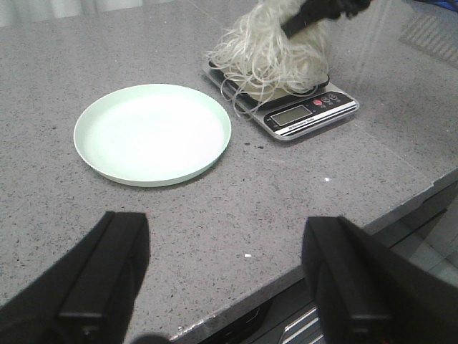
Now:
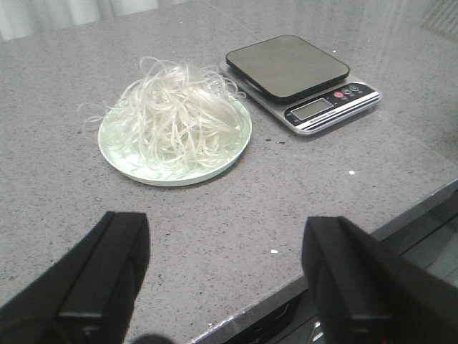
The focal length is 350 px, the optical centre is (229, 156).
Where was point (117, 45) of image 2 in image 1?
[98, 41]
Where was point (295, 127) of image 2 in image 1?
[274, 132]
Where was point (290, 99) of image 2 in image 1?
[271, 105]
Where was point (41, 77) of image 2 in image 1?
[16, 69]
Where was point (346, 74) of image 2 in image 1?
[326, 82]
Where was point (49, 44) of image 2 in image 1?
[27, 35]
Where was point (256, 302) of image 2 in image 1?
[227, 306]
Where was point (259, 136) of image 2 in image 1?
[238, 140]
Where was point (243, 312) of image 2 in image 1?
[214, 315]
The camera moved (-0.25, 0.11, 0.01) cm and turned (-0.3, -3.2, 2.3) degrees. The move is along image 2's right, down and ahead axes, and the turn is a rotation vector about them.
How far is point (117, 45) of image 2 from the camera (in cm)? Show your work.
Match in image 1: (98, 41)
Lens distortion: small
Without the rotation = (98, 41) rotated by (0.3, 3.2, -2.3) degrees = (115, 46)
Parallax in x = 115 - 117 = -2 px, too small to triangulate
Depth ≈ 62.9 cm
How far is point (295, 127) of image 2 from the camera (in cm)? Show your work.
Match in image 1: (274, 132)
Lens distortion: small
Without the rotation = (274, 132) rotated by (0.3, 3.2, -2.3) degrees = (293, 128)
Parallax in x = 293 - 295 = -2 px, too small to triangulate
Depth ≈ 42.0 cm
